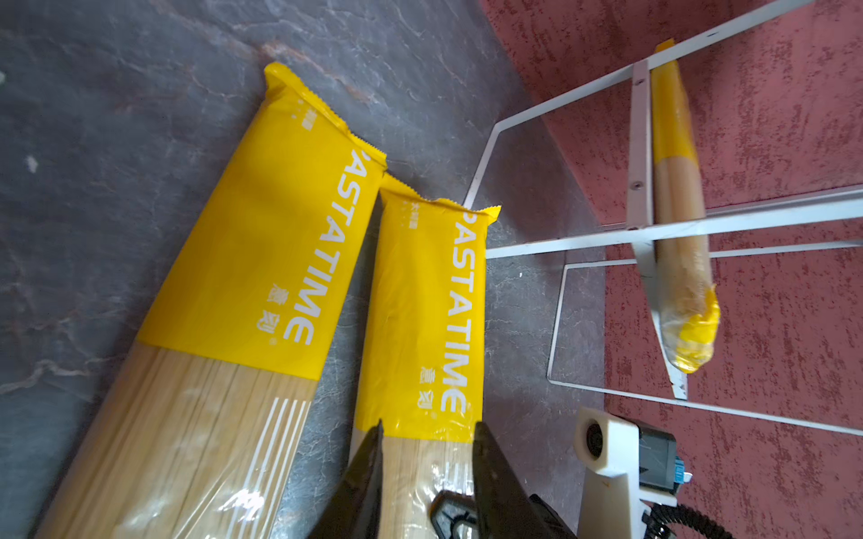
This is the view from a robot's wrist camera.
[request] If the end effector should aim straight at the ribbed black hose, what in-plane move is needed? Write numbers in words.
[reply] Fifteen centimetres right, eleven centimetres down.
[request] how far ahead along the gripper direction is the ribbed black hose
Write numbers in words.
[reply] Three centimetres.
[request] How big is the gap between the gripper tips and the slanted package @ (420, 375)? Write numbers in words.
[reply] Ten centimetres.
